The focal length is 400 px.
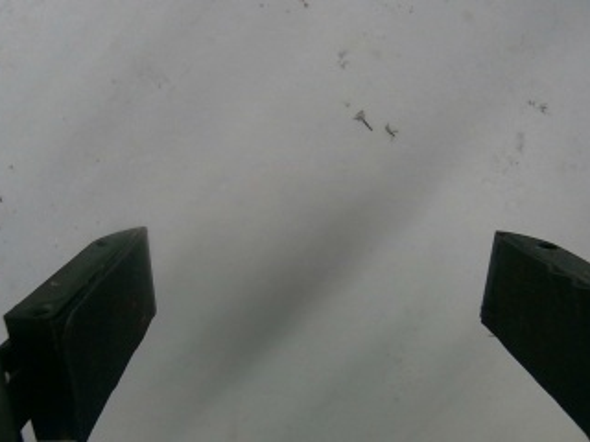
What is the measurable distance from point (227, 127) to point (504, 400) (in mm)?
181

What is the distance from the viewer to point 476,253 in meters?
0.18

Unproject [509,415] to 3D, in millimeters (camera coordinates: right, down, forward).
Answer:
(104, 95, 198)

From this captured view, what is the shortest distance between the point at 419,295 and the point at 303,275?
5.3 cm

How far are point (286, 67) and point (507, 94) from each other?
0.300 ft

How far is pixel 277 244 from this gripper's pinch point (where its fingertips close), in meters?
0.05

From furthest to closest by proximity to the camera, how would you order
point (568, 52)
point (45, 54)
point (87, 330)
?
point (568, 52) → point (45, 54) → point (87, 330)

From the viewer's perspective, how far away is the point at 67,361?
2.30 inches

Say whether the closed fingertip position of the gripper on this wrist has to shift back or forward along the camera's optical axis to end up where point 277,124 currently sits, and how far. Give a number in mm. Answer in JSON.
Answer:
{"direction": "forward", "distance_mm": 41}

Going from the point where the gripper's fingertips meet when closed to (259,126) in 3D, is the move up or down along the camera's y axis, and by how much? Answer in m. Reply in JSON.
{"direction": "up", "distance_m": 0.044}

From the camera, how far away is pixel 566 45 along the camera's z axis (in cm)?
16.6

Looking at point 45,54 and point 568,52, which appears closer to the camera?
point 45,54

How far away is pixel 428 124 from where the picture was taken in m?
0.16

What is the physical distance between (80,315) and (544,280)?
0.271 feet

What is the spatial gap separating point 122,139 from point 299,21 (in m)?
0.08

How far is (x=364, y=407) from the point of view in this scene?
0.603 ft

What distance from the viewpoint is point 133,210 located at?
0.499ft

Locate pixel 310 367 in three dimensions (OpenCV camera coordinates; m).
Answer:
(0.007, 0.065, 0.177)

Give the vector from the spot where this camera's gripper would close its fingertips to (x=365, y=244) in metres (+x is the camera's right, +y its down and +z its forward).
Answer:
(0.025, 0.002, 0.056)

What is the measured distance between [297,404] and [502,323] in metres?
0.12

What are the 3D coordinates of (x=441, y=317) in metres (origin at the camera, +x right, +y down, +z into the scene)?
(0.065, 0.043, 0.182)

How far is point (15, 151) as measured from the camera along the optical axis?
141 mm

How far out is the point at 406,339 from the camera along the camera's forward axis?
181mm

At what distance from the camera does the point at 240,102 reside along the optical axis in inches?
5.92

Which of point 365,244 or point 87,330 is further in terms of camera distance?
point 365,244

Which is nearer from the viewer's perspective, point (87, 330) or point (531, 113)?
point (87, 330)

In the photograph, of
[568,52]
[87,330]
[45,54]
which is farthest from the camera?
[568,52]
